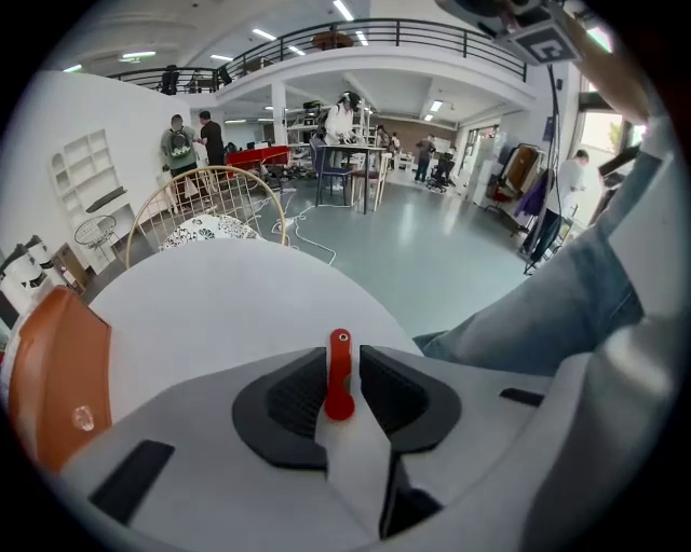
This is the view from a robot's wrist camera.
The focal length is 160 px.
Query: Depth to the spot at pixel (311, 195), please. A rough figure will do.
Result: It's roughly 235 cm from the lens.
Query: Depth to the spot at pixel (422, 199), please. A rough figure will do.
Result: It's roughly 261 cm from the lens.
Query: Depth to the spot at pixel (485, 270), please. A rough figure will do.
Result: It's roughly 128 cm from the lens.
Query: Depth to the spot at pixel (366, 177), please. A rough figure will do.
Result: It's roughly 162 cm from the lens.
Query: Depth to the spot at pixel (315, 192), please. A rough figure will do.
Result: It's roughly 249 cm from the lens.
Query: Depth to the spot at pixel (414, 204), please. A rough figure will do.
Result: It's roughly 237 cm from the lens.
